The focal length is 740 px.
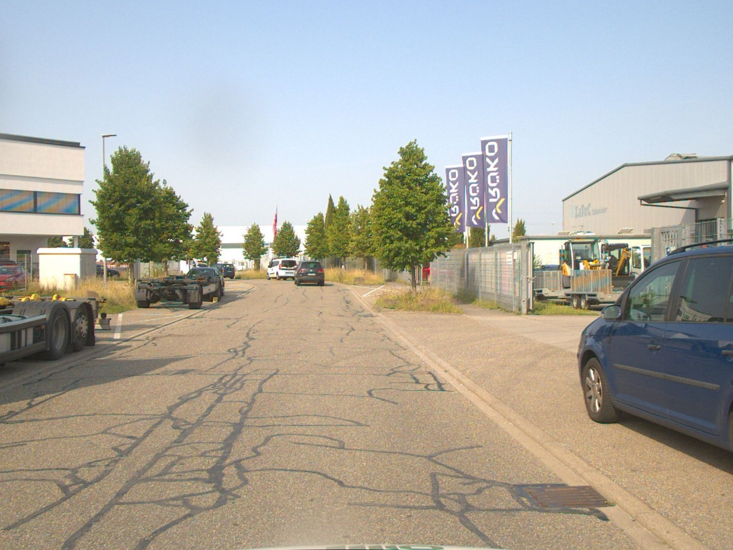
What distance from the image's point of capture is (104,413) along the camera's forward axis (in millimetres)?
8209

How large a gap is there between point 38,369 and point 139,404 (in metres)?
4.33

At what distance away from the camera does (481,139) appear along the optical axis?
2742 cm

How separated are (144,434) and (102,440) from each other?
41 centimetres

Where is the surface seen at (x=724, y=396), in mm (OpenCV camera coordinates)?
(2513, 814, 5278)

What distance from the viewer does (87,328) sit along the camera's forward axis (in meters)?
14.8

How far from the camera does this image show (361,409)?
330 inches

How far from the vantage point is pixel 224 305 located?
3058cm

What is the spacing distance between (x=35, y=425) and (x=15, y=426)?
0.69ft

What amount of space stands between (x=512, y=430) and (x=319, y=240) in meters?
60.9

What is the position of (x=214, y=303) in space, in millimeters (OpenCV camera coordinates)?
(-6620, 1184, 31951)

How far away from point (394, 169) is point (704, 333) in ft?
72.0

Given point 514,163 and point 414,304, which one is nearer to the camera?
point 414,304

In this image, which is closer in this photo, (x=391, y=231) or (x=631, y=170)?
(x=391, y=231)

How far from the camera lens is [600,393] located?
290 inches

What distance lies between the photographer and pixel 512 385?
9732mm

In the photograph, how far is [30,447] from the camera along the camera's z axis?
6.65 metres

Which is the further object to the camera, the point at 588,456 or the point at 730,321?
the point at 588,456

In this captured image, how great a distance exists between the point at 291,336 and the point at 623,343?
36.3ft

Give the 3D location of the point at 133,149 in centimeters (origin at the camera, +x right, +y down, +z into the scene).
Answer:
(-999, -514, 3141)

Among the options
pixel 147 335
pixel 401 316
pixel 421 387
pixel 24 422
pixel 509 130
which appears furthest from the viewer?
pixel 509 130

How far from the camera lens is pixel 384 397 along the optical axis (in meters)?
9.08

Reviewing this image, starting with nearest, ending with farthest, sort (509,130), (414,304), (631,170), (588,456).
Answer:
(588,456), (414,304), (509,130), (631,170)
